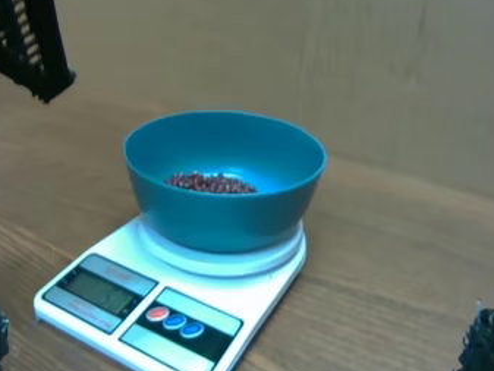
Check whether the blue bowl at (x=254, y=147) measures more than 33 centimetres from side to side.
no
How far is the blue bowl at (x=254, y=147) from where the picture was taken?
about 47.2 centimetres
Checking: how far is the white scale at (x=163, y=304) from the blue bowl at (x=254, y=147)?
about 18.8 centimetres
